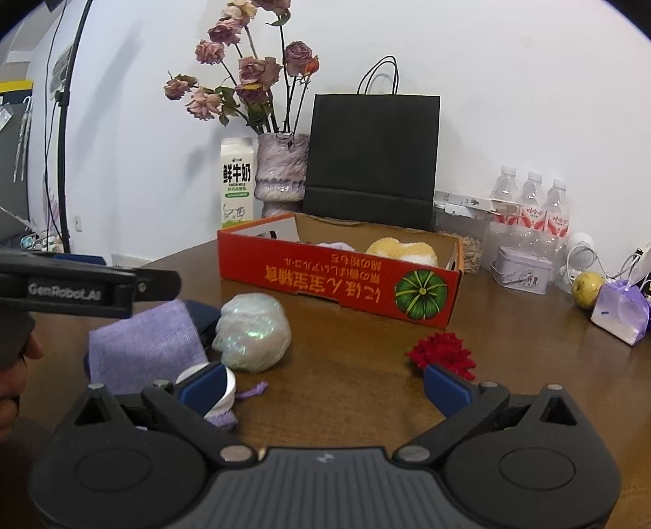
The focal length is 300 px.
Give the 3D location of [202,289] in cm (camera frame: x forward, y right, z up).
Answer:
(39.6, -17.2, 0.6)

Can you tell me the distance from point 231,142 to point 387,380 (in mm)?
582

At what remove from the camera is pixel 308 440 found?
0.585ft

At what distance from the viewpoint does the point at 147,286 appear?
5.73 inches

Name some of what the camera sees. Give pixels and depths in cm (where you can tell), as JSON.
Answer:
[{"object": "red cardboard box", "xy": [337, 280], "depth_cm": 35.7}, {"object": "yellow plush toy", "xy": [401, 252]}, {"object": "red fabric rose", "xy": [443, 352], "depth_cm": 22.7}, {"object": "folded lilac cloth", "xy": [145, 346], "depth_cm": 20.1}]

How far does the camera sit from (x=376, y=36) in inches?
19.81

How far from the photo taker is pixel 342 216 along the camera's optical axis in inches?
22.73

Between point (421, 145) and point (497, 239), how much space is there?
242 mm

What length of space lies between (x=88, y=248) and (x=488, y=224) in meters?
1.64

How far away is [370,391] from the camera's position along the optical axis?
22.7 cm

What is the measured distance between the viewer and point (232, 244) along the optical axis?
40.3 centimetres

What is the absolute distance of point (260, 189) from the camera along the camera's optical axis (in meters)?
0.60

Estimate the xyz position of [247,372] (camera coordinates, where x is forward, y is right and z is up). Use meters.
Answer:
(0.238, -0.065, -0.065)

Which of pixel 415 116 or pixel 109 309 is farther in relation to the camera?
pixel 415 116

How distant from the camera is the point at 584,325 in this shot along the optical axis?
346 millimetres

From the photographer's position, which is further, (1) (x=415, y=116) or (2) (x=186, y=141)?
(2) (x=186, y=141)

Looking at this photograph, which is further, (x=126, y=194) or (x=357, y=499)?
(x=126, y=194)

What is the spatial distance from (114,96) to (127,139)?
0.26 metres
